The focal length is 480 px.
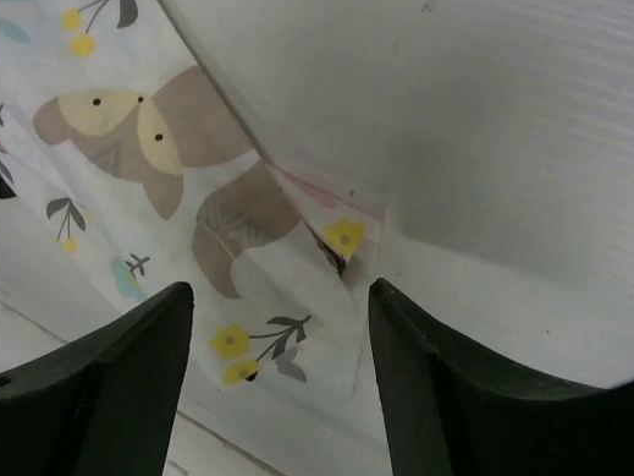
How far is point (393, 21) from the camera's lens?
5.26 inches

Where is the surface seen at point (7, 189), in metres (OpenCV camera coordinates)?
(-0.157, -0.025, 0.236)

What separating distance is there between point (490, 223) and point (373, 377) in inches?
3.42

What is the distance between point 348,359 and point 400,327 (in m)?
0.105

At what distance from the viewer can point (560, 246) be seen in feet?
0.477

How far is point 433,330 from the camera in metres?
0.101

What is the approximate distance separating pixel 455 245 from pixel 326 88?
0.214ft

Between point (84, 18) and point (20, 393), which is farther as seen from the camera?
point (84, 18)

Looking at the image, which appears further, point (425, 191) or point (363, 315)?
point (363, 315)

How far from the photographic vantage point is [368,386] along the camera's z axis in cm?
20.7

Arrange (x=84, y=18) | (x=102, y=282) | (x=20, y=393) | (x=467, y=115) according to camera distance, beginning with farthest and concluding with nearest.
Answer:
(x=102, y=282)
(x=84, y=18)
(x=467, y=115)
(x=20, y=393)

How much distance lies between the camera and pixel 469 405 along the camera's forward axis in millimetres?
62

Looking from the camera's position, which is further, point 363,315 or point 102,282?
point 102,282

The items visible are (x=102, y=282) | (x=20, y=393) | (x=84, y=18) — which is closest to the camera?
(x=20, y=393)

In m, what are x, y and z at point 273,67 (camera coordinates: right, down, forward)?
(-0.014, -0.055, 0.155)

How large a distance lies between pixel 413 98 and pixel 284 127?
0.150 feet

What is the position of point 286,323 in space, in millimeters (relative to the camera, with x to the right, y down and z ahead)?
(-12, 32, 184)

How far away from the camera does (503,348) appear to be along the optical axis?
0.559ft

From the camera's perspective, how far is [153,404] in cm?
10.5

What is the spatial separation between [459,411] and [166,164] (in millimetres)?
133

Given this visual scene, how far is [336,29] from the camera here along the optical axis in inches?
5.56

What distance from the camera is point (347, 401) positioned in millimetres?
217
